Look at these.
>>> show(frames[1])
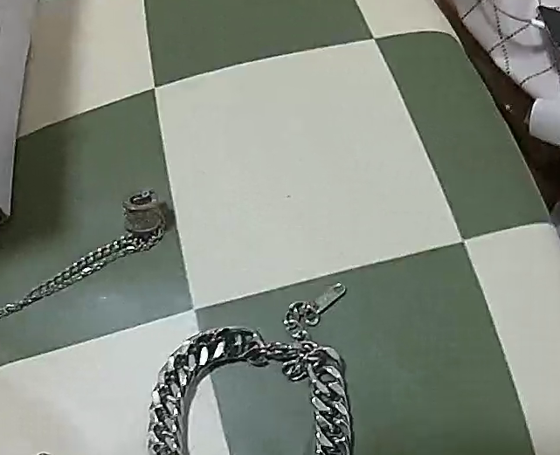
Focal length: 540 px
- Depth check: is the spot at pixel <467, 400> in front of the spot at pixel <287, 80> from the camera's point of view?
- yes
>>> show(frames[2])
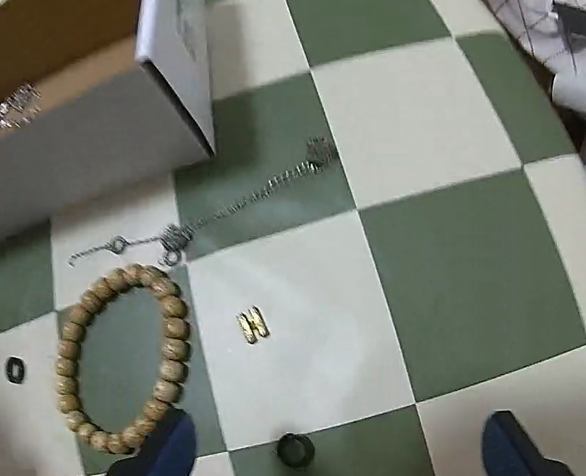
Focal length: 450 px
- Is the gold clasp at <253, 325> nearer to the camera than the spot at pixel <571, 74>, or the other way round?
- Going with the gold clasp at <253, 325>.
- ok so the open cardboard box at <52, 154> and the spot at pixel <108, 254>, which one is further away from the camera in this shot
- That would be the spot at pixel <108, 254>.
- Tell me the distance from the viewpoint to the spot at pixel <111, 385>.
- The spot at pixel <111, 385> sits about 18.1 cm away.
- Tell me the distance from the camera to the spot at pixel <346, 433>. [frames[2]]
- It's roughly 15.6 cm from the lens.
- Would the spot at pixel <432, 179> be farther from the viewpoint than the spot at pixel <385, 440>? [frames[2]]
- yes
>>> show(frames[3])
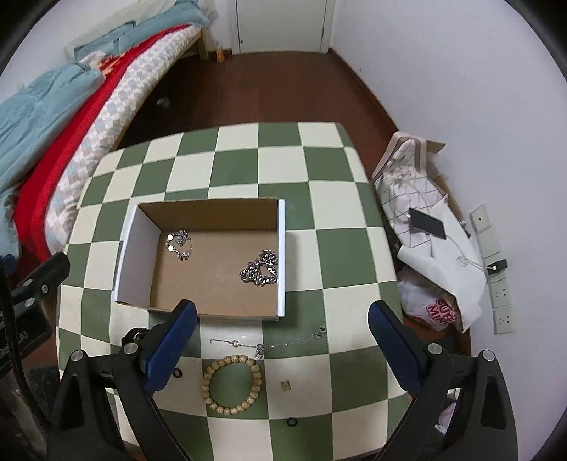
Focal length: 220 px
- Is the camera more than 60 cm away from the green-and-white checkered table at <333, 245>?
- no
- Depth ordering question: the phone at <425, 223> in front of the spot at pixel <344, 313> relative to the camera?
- no
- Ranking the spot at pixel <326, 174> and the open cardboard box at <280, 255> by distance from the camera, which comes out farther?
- The spot at pixel <326, 174> is farther.
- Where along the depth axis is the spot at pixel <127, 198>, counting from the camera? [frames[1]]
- Around 16.0 cm.
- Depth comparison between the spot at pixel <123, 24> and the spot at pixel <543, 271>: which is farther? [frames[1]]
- The spot at pixel <123, 24>, by depth.
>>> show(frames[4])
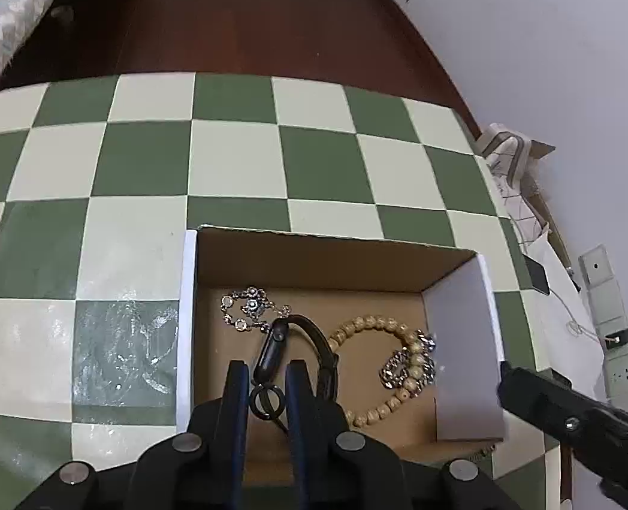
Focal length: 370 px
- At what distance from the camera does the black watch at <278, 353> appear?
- The camera is 19.8 cm from the black watch at <278, 353>.
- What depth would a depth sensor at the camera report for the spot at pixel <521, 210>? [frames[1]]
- Close to 14.9 cm.
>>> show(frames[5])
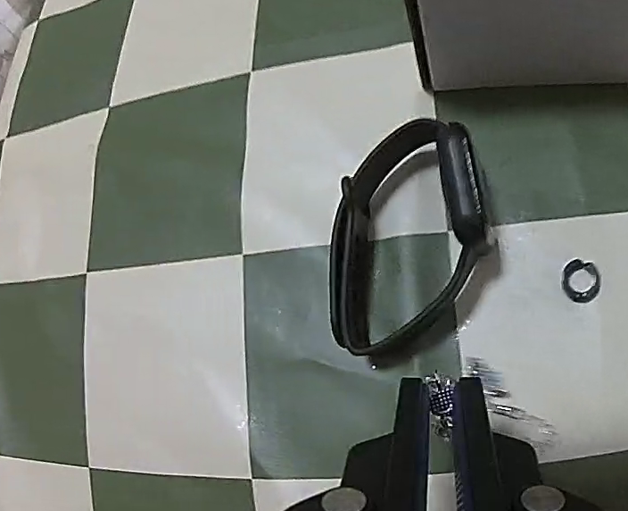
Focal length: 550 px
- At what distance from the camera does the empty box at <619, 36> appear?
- Somewhere near 15.2 cm.
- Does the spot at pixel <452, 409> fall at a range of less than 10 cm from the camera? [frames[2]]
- no
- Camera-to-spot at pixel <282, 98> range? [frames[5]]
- About 21.9 cm from the camera.
